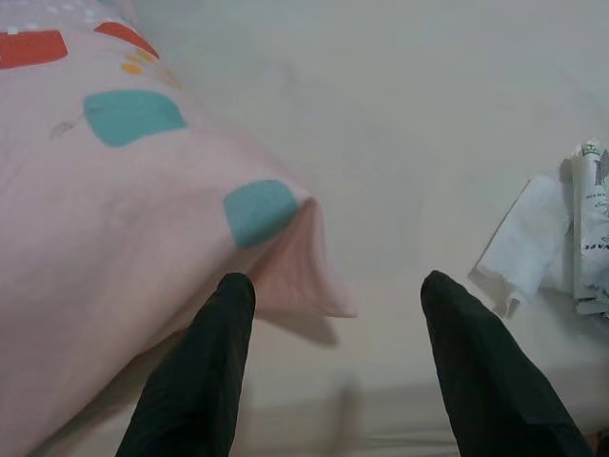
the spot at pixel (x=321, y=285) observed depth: 19.3 centimeters
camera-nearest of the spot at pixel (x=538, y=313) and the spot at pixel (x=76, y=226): the spot at pixel (x=76, y=226)
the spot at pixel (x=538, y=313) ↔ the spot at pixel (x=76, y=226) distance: 23.6 centimeters
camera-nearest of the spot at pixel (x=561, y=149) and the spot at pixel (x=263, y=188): the spot at pixel (x=263, y=188)
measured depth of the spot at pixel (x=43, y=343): 17.0 centimeters
